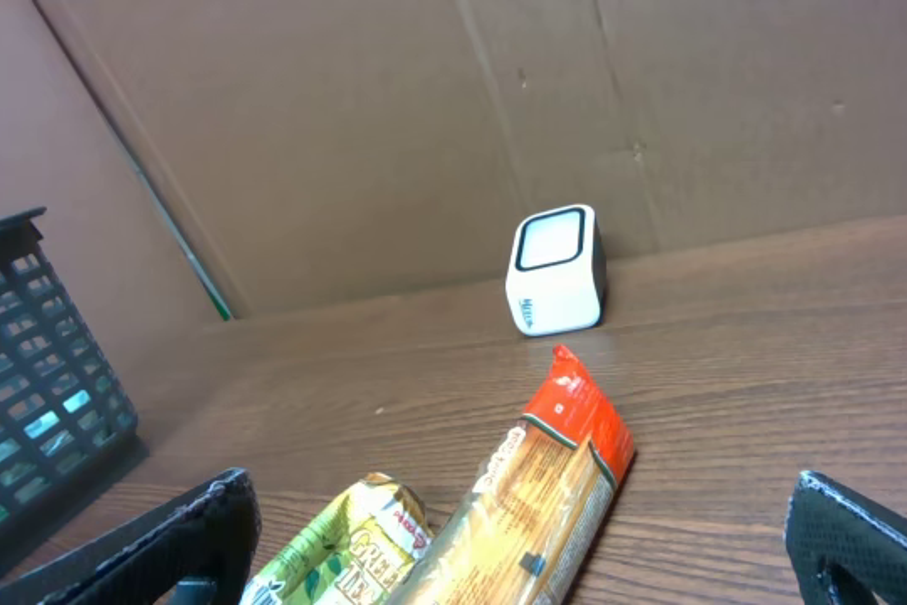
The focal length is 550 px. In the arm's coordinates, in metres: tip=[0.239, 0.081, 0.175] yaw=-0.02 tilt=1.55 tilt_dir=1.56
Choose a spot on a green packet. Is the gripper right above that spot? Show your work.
Green packet: at (351, 547)
Going straight down, the gripper lands: below the image
Gap right in the image: about -0.157 m
Gap up in the image: about 0.150 m
Image right, in the arm's axes = (cos(yaw), sin(yaw)) = (cos(-0.02), sin(-0.02)) = (1.000, -0.020)
Image up, in the arm's axes = (-sin(yaw), cos(yaw)) = (0.020, 1.000)
Move = gap right * image right + gap up * image up = -0.157 * (1.000, -0.020) + 0.150 * (0.020, 1.000) = (-0.154, 0.153) m
Target = tip + move = (0.239, 0.081) + (-0.154, 0.153) = (0.085, 0.234) m
Length of the move = sqrt((-0.154)^2 + 0.153^2) = 0.217 m
Lined up (within 0.02 m)? 0.217 >= 0.02, so no
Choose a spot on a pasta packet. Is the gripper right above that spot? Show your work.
Pasta packet: at (551, 488)
Going straight down, the gripper lands: below the image
Gap right in the image: about -0.034 m
Gap up in the image: about 0.154 m
Image right, in the arm's axes = (cos(yaw), sin(yaw)) = (cos(-0.02), sin(-0.02)) = (1.000, -0.020)
Image up, in the arm's axes = (-sin(yaw), cos(yaw)) = (0.020, 1.000)
Move = gap right * image right + gap up * image up = -0.034 * (1.000, -0.020) + 0.154 * (0.020, 1.000) = (-0.031, 0.155) m
Target = tip + move = (0.239, 0.081) + (-0.031, 0.155) = (0.208, 0.236) m
Length of the move = sqrt((-0.031)^2 + 0.155^2) = 0.158 m
Lined up (within 0.02 m)? 0.158 >= 0.02, so no
